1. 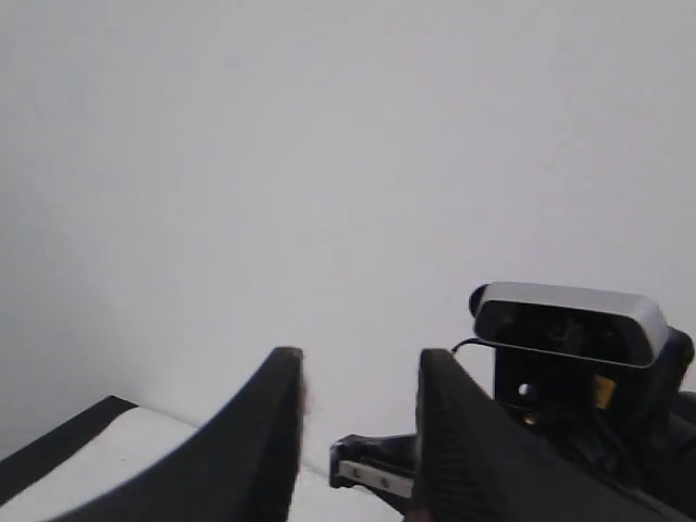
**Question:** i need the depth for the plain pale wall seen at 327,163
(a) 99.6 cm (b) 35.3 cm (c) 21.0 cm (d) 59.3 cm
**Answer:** (d) 59.3 cm

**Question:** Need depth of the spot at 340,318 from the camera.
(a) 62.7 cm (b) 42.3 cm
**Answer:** (a) 62.7 cm

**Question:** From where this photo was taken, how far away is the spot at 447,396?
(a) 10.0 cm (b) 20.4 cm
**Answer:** (a) 10.0 cm

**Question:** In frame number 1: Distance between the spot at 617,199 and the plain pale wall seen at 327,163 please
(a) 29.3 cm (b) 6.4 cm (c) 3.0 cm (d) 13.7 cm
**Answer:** (a) 29.3 cm

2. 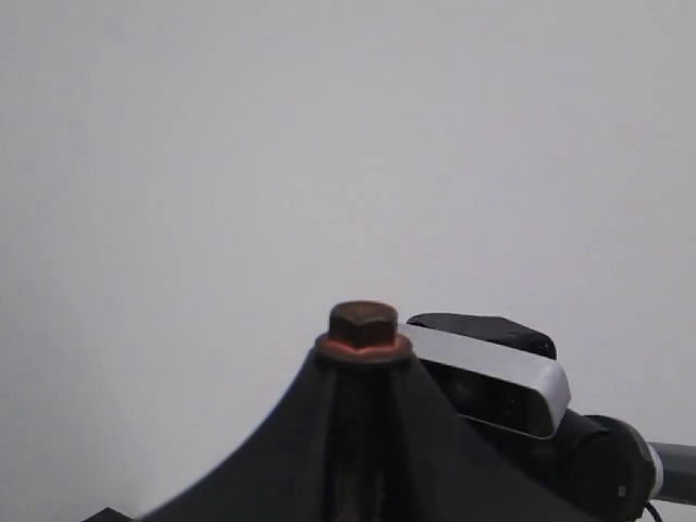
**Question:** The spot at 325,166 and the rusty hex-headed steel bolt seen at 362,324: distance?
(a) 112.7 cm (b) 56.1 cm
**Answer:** (b) 56.1 cm

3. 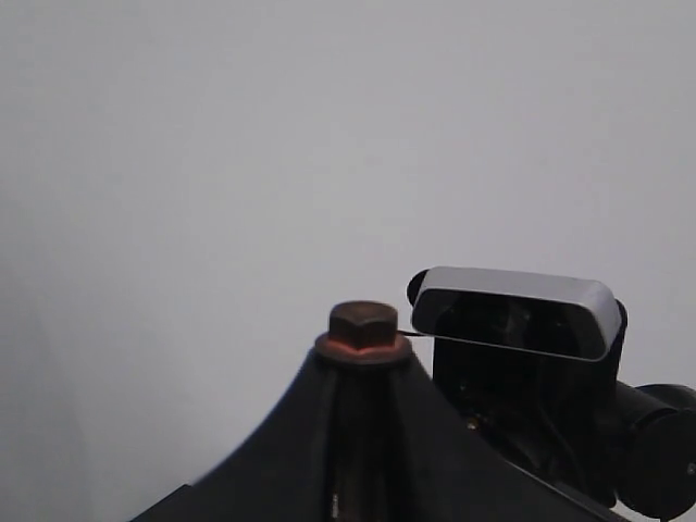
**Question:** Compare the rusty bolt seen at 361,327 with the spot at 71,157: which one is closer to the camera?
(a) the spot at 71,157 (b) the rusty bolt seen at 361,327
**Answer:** (b) the rusty bolt seen at 361,327

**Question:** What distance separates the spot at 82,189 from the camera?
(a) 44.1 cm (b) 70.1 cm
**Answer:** (b) 70.1 cm

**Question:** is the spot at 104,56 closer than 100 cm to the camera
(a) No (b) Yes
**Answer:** (b) Yes

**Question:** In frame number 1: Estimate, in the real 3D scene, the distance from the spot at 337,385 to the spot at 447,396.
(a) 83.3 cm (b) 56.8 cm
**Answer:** (b) 56.8 cm

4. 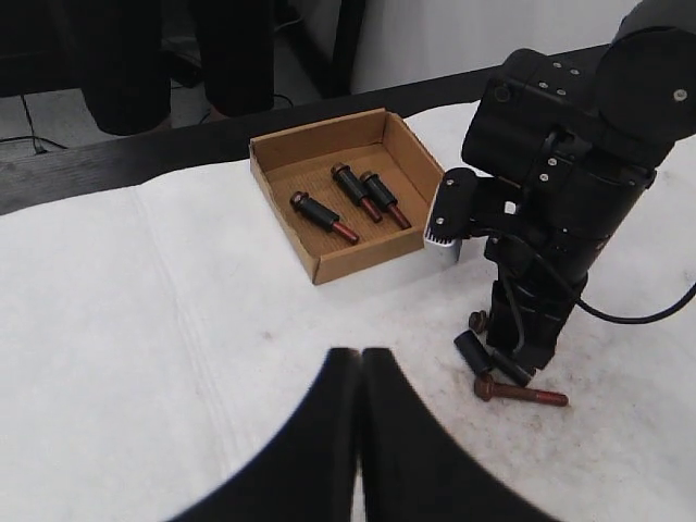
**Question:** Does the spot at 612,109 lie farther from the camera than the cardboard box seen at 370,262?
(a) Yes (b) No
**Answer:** (b) No

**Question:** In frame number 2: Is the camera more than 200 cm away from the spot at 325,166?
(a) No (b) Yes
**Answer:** (a) No

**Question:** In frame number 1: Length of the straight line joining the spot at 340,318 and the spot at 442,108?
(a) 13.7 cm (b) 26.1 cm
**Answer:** (b) 26.1 cm

